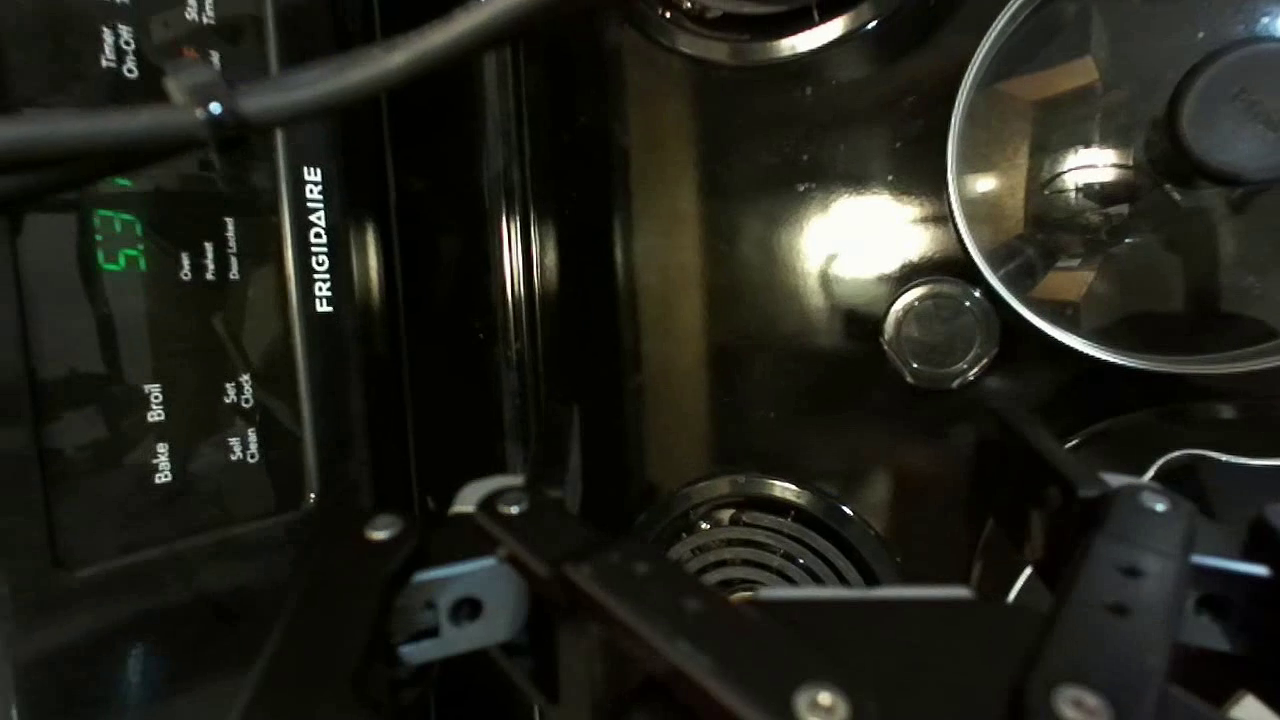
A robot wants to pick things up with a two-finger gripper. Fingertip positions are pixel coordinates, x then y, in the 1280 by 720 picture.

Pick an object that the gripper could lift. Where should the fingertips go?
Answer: [[863, 326], [1023, 330]]

